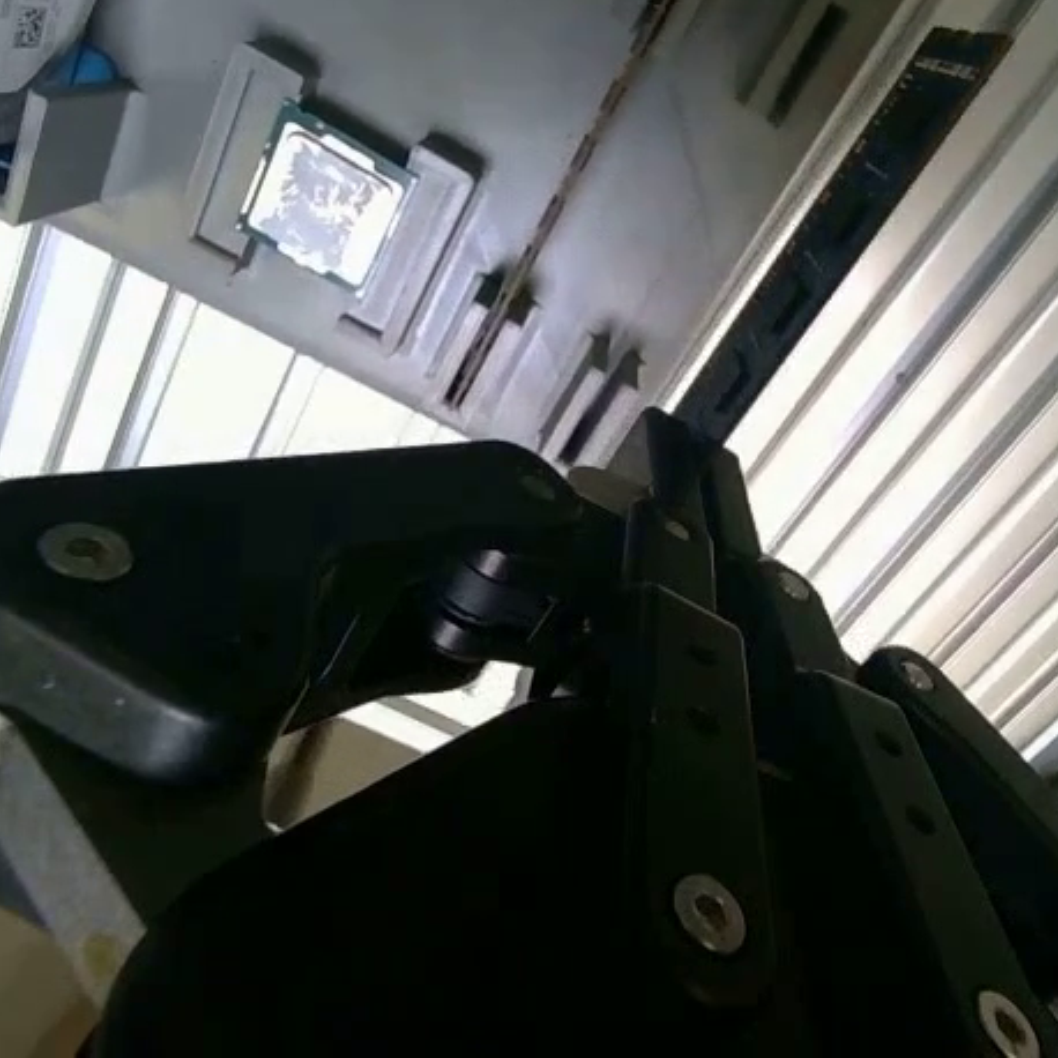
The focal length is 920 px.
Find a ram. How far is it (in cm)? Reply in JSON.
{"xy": [846, 192], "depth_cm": 13.8}
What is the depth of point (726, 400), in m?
0.150
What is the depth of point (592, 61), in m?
0.229
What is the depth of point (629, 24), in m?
0.225
